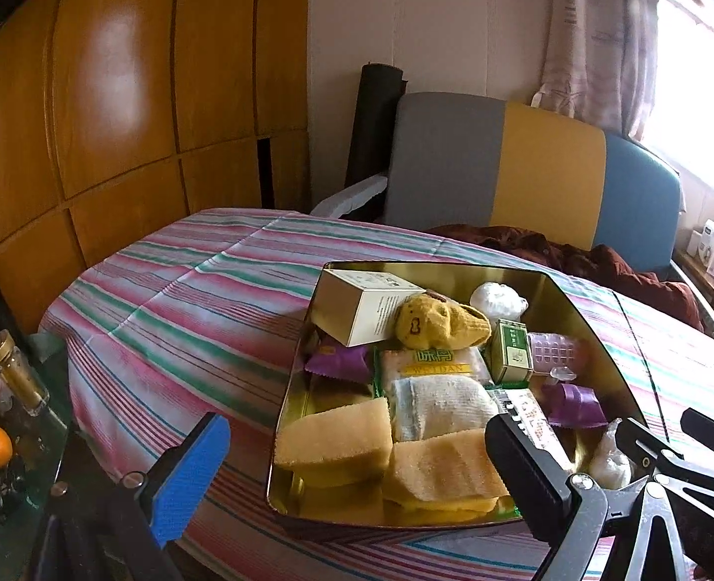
- Nearer to camera: the white box seen at 358,304, or the white cloth roll seen at 438,404?
- the white cloth roll
- Find the depth of the gold metal tin seen at 565,314. Give it in metres.
- approx. 0.282 m
- How far is the gold metal tin seen at 565,314 away from the yellow plush seen at 438,319 (metres)?
- approx. 0.168 m
- distance from camera to the green box seen at 511,352 (metres)?
- approx. 0.245 m
- How much distance separates the camera from the yellow plush seen at 438,319 (metres)?
- approx. 0.245 m
- Pixel 290,185 or pixel 553,277: which one is farther away from the camera?
- pixel 290,185
- Camera-wise, pixel 323,242 or pixel 127,191, which is closer?
- pixel 323,242
